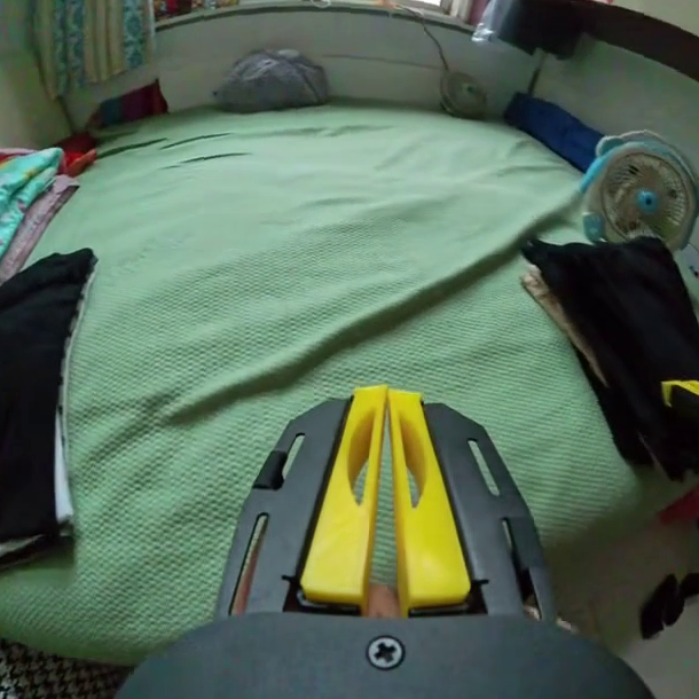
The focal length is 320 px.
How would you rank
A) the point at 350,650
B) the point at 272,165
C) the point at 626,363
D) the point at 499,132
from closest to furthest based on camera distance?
the point at 350,650 → the point at 626,363 → the point at 272,165 → the point at 499,132

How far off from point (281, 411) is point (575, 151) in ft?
5.323

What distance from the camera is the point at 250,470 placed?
0.975 feet

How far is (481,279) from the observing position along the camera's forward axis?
0.476 meters

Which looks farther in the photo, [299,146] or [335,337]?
[299,146]

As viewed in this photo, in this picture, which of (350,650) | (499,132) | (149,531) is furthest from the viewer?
(499,132)

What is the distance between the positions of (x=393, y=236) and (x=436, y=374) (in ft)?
0.928

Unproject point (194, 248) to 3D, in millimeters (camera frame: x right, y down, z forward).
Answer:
(-251, -169, 488)

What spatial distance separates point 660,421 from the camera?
265mm

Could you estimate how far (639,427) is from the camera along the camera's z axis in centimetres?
28.6

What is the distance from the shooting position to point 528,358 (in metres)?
0.391

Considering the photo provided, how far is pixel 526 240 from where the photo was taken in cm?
54.9

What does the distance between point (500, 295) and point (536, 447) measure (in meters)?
0.243

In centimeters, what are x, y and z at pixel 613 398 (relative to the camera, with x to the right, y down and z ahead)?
(35.3, 5.1, 33.5)

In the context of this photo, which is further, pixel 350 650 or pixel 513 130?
pixel 513 130

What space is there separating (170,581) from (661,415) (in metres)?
0.585

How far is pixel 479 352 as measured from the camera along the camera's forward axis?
1.283 feet

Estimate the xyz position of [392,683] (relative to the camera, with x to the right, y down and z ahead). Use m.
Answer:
(0.005, 0.054, 0.034)

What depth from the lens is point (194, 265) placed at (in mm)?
459

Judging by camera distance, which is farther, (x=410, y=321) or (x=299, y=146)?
(x=299, y=146)

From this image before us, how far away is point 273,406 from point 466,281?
0.331m

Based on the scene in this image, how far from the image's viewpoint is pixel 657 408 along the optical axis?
0.274 metres

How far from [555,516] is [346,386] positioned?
279 millimetres
